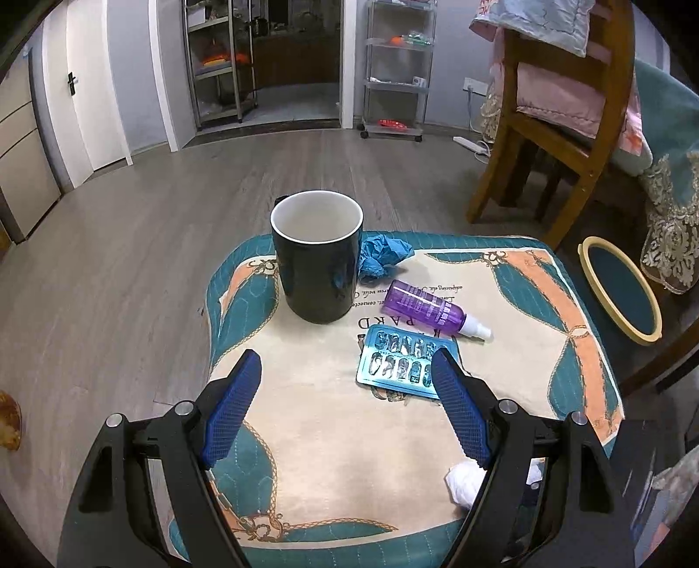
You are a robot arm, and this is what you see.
The spot at pixel (247, 91) is at a depth of 1847 mm.
Measured from the camera, the spot at pixel (213, 180) sits behind the spot at pixel (405, 341) by 731 mm.
Of the spot at pixel (469, 232) and the spot at pixel (383, 88), the one farther from the camera is the spot at pixel (383, 88).
Between the spot at pixel (365, 219) and the spot at pixel (257, 480), the one that lies farther from the camera is the spot at pixel (365, 219).
In the real scene, the spot at pixel (383, 88) and the spot at pixel (405, 341) are separated by 1357 mm, point to point.
